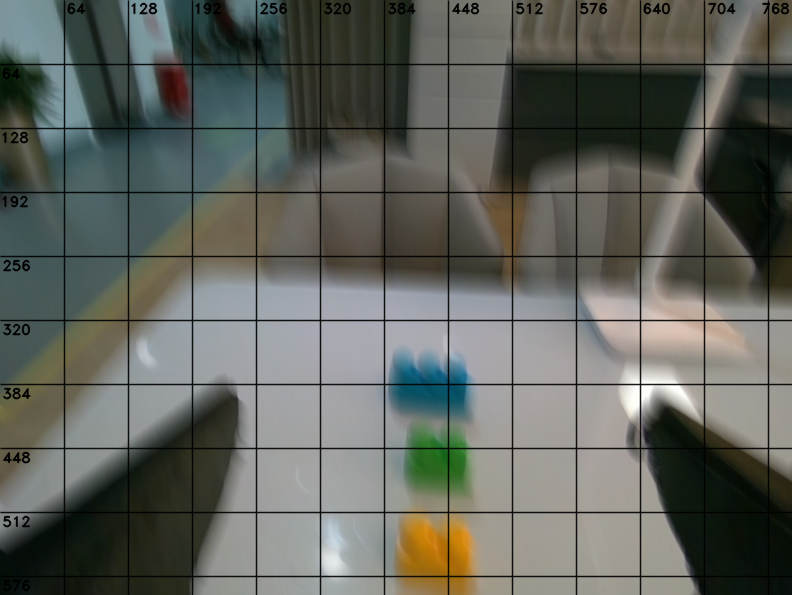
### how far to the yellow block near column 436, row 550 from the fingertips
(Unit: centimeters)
35.4 centimeters

